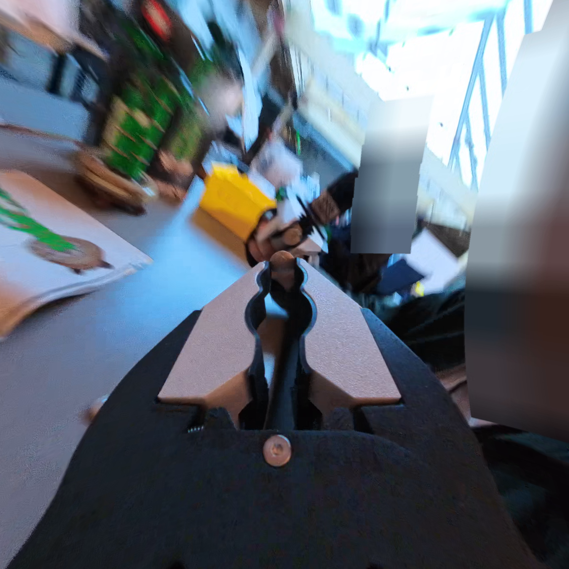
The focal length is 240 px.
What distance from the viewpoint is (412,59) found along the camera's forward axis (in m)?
4.508

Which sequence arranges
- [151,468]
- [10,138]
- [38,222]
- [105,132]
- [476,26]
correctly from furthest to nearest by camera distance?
[476,26]
[105,132]
[10,138]
[38,222]
[151,468]

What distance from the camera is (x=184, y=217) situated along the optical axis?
49.7cm

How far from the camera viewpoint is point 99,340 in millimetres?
207

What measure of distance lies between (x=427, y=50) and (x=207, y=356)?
21.880ft

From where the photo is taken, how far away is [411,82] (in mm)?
4683

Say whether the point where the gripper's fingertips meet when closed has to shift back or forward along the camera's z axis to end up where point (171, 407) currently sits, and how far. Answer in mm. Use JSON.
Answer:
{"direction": "back", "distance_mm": 90}

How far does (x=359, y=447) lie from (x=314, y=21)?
22.253 ft

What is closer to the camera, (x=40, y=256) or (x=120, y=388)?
(x=120, y=388)

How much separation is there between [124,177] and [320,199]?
28.7cm

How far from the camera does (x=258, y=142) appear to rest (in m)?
1.232

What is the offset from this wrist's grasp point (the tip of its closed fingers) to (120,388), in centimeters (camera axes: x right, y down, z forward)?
(-4.5, 4.3, -8.6)

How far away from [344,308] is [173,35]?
1.612 feet

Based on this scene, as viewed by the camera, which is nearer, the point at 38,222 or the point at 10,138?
the point at 38,222

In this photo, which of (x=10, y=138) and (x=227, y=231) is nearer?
(x=10, y=138)

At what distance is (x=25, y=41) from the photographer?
7.580 ft

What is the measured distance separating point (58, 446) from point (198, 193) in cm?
63.9

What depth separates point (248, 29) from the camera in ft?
16.027

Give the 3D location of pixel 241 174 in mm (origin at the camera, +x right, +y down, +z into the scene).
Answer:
(-197, -510, 1105)

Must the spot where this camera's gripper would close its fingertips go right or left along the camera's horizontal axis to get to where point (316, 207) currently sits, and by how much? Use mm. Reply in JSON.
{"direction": "right", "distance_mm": 47}

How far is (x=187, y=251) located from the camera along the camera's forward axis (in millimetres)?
409

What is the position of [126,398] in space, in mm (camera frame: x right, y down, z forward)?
(-43, 31, 64)

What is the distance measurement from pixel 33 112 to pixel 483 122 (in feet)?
22.208

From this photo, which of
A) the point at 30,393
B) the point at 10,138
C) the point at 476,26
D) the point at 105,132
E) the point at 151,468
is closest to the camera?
the point at 151,468

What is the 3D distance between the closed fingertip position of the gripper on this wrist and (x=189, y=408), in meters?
0.105

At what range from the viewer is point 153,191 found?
1.219 ft

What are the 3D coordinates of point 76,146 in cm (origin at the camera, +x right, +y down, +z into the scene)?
(-37.0, -24.5, 42.4)
